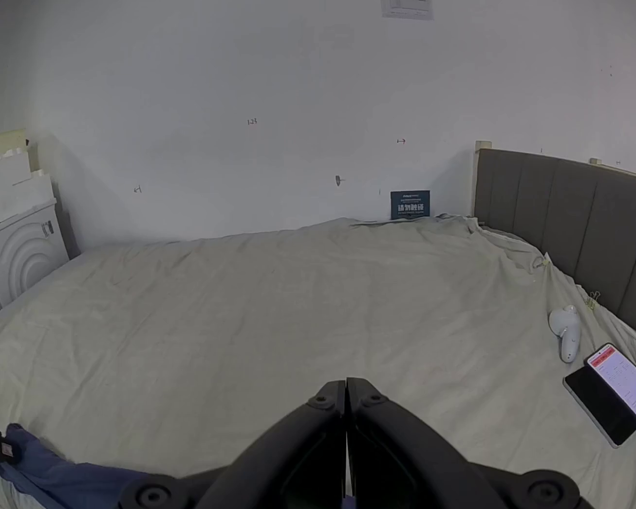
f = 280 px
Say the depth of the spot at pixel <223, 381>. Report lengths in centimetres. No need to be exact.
That's 41 centimetres.
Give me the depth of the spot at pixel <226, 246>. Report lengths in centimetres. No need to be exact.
The depth is 103 centimetres.
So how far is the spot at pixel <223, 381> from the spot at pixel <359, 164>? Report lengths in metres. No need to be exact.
Looks like 0.97 metres.
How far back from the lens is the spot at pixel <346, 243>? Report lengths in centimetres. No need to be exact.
Close to 90 centimetres.
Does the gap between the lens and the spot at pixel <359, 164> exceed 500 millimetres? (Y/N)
Y
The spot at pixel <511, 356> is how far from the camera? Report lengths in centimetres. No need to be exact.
Approximately 36 centimetres.
